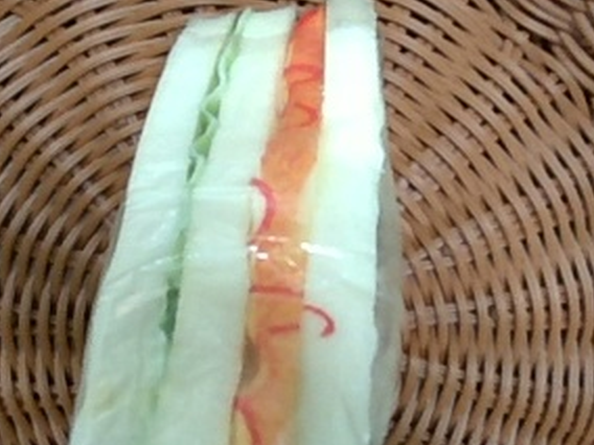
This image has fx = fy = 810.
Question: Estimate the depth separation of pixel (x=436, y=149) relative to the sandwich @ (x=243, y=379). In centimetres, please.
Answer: ~9.0 centimeters.

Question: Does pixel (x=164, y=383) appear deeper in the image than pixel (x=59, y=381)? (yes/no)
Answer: No.

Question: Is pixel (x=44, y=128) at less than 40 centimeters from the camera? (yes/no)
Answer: Yes.

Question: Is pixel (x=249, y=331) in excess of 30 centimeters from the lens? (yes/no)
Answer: No.

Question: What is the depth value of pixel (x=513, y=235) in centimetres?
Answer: ~21.5 centimeters.

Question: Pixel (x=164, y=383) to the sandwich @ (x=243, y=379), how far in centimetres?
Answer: ~1.2 centimeters.

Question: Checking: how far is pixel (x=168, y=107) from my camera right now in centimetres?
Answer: ~15.7 centimeters.

